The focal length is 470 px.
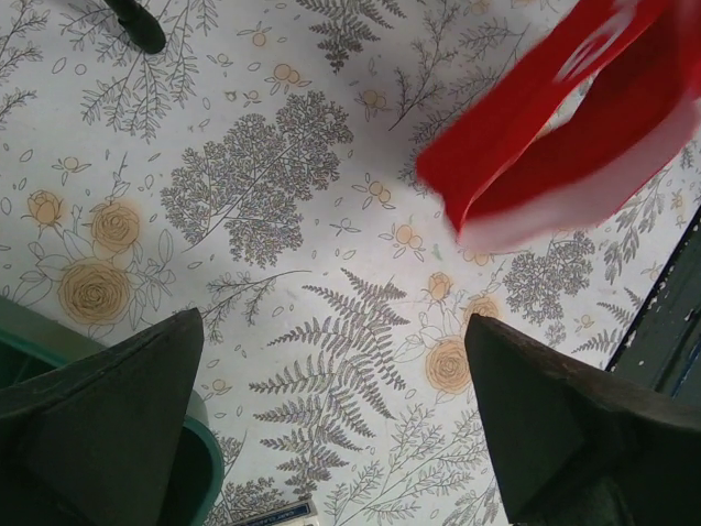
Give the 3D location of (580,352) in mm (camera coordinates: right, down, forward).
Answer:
(177, 69, 365)

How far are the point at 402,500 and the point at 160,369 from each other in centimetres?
26.8

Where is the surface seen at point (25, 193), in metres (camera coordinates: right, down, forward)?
(-0.187, -0.040, 0.266)

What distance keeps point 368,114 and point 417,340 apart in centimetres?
15.7

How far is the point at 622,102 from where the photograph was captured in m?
0.18

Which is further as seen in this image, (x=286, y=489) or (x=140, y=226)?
(x=286, y=489)

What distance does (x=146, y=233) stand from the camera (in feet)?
0.93

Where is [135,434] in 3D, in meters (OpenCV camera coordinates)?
(-0.047, 0.037, 0.101)

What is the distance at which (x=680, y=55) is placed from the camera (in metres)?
0.17

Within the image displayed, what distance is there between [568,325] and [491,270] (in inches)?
3.09

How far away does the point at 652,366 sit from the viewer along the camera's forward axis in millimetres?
382

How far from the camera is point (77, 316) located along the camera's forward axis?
0.27 metres

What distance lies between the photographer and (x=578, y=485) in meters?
0.08

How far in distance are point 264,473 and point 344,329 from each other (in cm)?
10.7

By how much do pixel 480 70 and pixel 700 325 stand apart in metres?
0.28

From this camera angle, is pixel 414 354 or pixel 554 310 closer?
pixel 414 354

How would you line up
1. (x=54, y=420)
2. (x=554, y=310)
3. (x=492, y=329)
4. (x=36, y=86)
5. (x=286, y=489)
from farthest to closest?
(x=554, y=310) > (x=286, y=489) > (x=36, y=86) > (x=492, y=329) > (x=54, y=420)

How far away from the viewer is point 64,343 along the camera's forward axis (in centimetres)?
22.6

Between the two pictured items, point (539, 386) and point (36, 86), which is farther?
point (36, 86)

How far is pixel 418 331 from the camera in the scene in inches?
12.97

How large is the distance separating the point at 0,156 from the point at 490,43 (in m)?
0.32

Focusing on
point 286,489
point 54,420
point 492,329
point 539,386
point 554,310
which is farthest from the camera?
point 554,310

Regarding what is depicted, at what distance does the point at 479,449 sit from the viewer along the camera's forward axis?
1.125 ft
